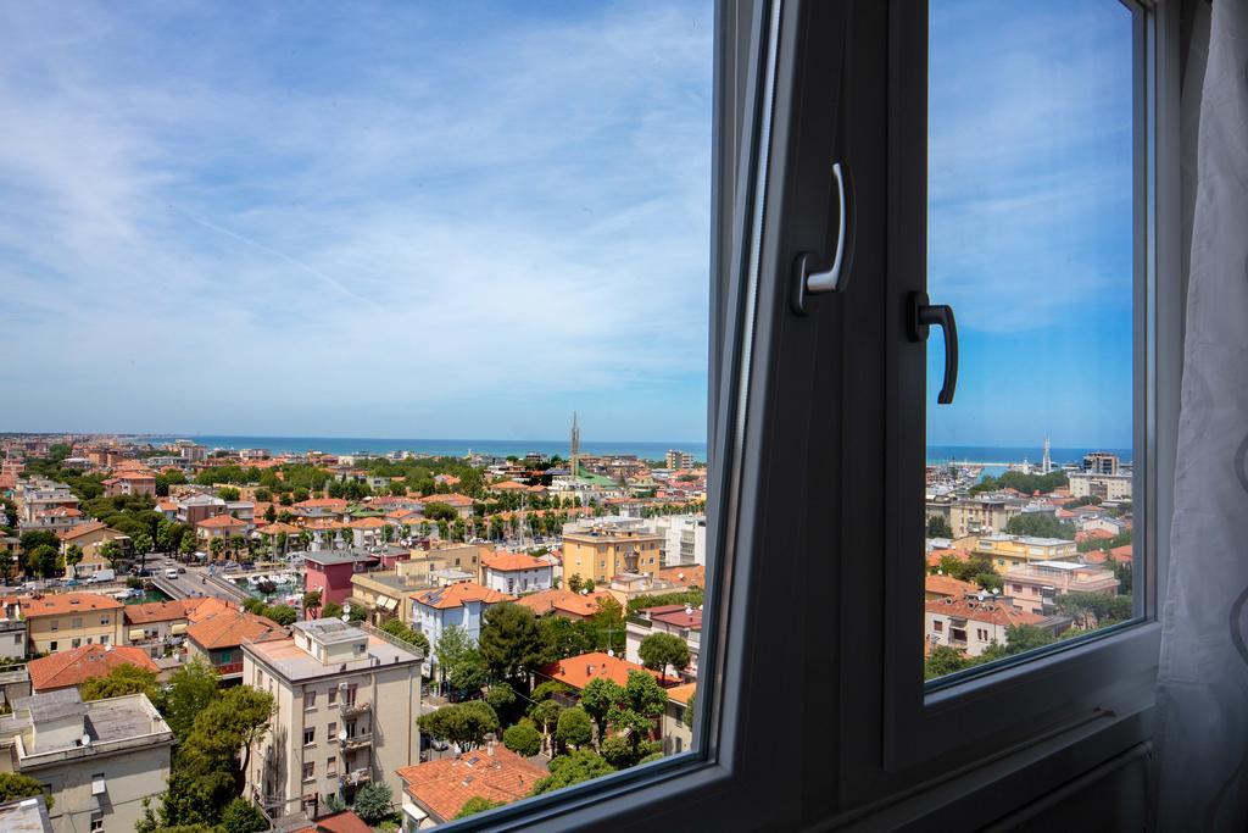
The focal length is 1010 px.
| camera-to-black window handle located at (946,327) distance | 111 cm |
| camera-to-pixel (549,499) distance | 99 cm |
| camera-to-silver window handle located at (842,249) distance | 95 cm |
